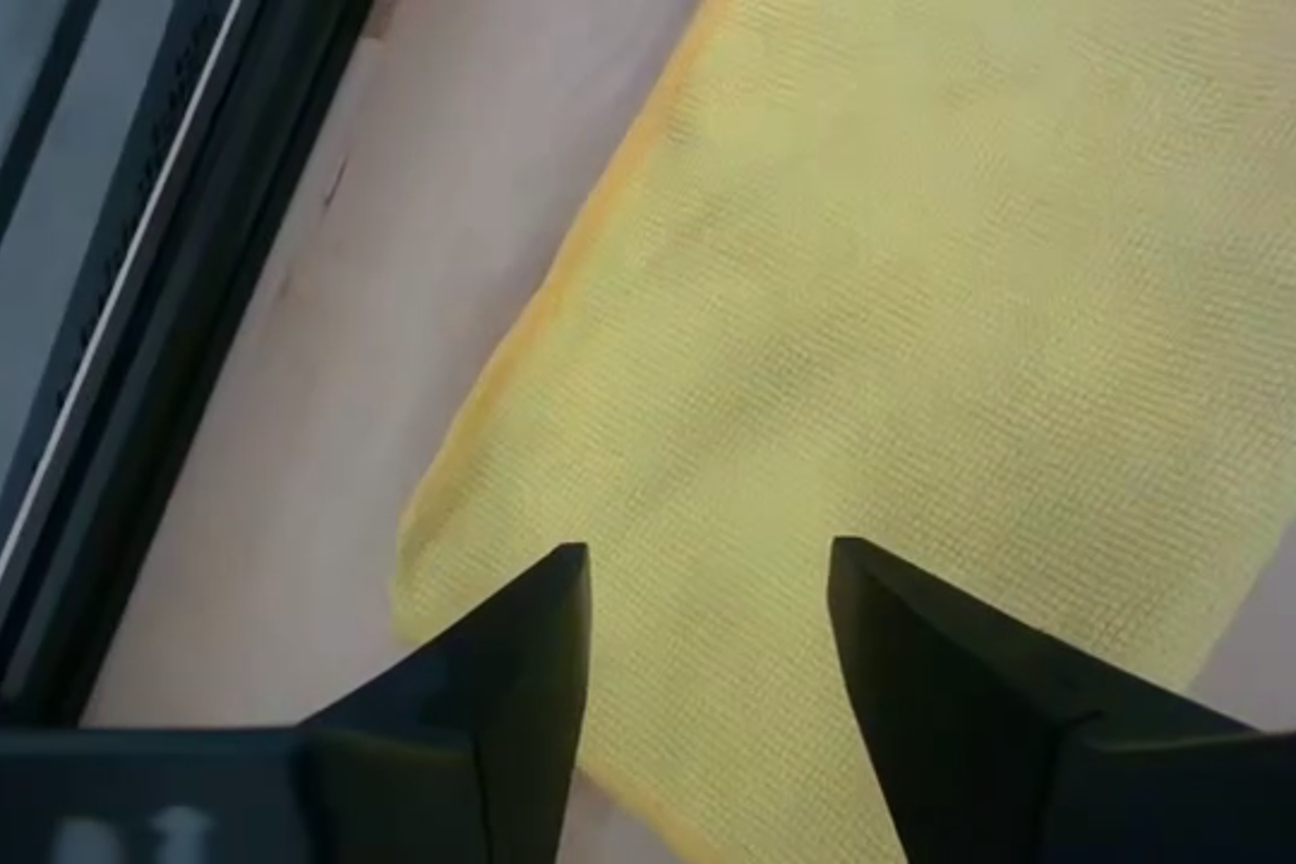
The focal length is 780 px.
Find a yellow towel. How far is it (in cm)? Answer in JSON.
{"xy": [958, 313], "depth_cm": 15.8}
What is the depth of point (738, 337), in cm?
16.8
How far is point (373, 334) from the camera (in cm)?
18.9
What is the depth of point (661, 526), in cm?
16.7
